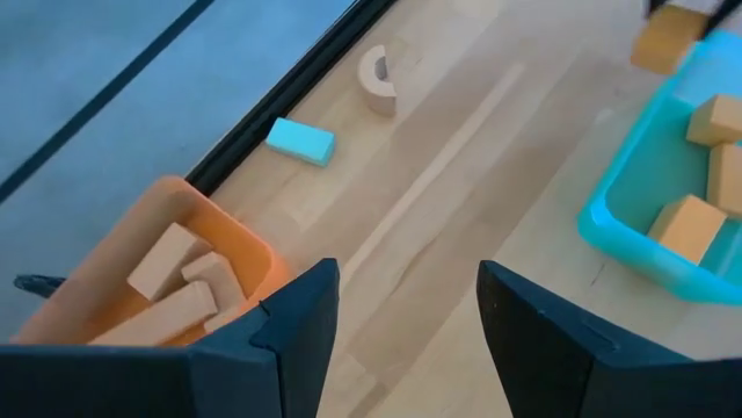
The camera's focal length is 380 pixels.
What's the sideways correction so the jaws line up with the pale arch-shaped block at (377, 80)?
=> Left: 8 millimeters.
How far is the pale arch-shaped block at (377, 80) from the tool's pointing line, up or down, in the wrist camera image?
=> Up: 52 millimeters.
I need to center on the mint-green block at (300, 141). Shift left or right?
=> Left.
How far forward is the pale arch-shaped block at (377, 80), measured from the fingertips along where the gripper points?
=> 279 millimeters.
